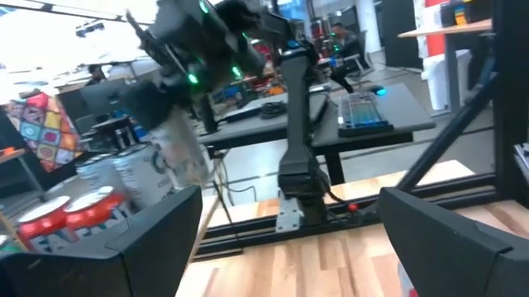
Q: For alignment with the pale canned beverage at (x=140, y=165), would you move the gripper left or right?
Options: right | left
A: left
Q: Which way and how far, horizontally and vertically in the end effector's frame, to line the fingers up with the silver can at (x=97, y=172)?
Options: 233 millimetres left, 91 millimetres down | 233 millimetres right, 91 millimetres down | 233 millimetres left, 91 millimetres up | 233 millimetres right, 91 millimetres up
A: 233 millimetres left, 91 millimetres down
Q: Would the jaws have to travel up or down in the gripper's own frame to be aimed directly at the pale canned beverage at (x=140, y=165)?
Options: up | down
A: down
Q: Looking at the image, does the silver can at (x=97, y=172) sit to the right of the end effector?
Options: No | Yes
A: No
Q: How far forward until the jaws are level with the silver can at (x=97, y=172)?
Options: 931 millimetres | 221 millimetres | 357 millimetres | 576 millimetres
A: 221 millimetres
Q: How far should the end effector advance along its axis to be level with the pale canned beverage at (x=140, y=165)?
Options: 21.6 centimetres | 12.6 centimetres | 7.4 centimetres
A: 21.6 centimetres
